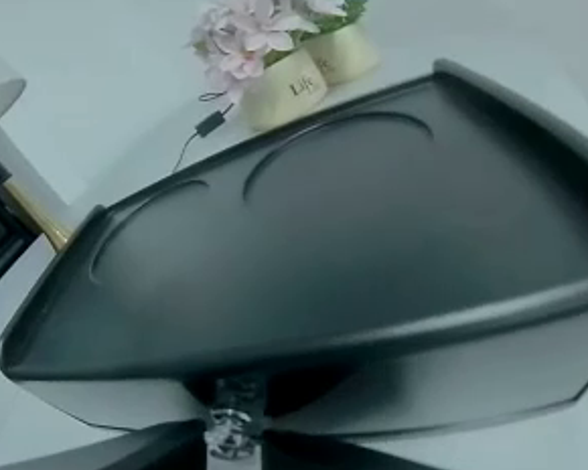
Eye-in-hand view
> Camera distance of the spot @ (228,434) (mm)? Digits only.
95
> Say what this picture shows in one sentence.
A close view from above a gripper shows a large dark tray-like object with curved markings on a pale surface, with potted pink flowers and a thin black cable behind it.
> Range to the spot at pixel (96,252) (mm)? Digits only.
153
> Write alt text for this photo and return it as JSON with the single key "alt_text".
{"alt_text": "A dark tray-like object on a pale surface, with pink flowers in cream pots behind it and gripper parts at the bottom edge."}
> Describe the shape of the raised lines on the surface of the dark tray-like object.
They are curved arcs, like parts of circles.
